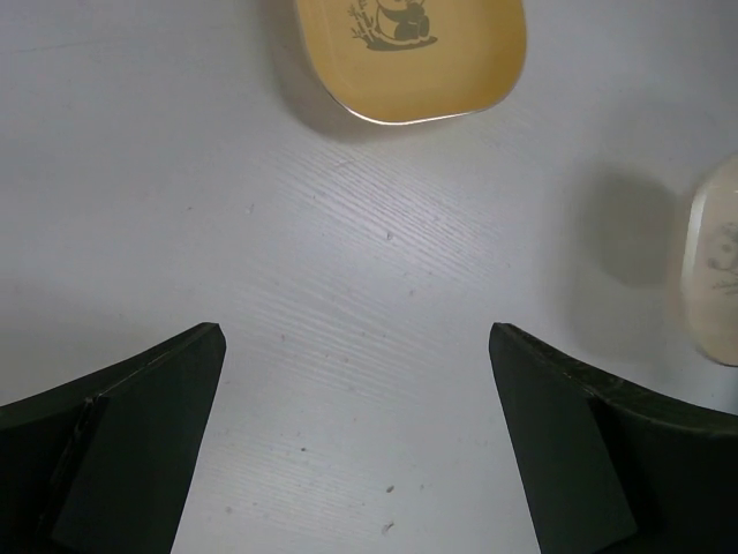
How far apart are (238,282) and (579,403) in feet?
0.70

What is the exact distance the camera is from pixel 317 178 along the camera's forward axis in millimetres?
273

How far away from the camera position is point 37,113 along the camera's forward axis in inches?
8.81

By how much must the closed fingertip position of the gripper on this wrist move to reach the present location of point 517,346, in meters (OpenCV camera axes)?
(0.046, 0.001, -0.024)

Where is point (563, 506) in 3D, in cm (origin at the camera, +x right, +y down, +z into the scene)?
(4.1, 4.8, 9.6)

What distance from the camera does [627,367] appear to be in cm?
37.2

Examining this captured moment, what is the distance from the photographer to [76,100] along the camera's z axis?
22.9 centimetres

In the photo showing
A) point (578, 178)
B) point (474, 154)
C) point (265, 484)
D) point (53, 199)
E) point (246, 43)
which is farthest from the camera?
point (578, 178)

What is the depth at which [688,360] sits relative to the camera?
398 millimetres

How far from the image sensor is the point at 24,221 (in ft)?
0.74

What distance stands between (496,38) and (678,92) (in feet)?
0.63

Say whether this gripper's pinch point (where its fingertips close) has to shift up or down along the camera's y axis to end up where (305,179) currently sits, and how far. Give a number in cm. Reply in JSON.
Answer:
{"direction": "up", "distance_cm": 7.8}

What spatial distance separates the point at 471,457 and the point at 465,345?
83mm

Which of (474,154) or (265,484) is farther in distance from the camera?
(474,154)

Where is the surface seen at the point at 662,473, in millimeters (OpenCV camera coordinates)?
(41, 27, 63)

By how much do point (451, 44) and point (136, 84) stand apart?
192mm

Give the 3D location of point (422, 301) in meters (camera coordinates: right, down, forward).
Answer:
(0.034, 0.012, 0.303)

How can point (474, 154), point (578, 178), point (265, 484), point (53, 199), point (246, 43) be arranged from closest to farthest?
point (53, 199) → point (246, 43) → point (265, 484) → point (474, 154) → point (578, 178)

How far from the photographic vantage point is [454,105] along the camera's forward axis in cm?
27.6

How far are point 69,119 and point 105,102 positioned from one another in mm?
19

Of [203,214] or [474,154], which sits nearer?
[203,214]

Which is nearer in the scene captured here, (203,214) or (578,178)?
(203,214)

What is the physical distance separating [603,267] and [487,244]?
0.11 metres

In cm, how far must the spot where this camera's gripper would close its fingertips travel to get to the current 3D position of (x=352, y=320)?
13.9

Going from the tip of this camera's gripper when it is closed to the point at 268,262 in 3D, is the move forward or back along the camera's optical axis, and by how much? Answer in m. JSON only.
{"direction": "forward", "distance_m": 0.118}

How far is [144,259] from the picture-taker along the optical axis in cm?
24.5

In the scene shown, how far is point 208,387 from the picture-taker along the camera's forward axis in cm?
13.8
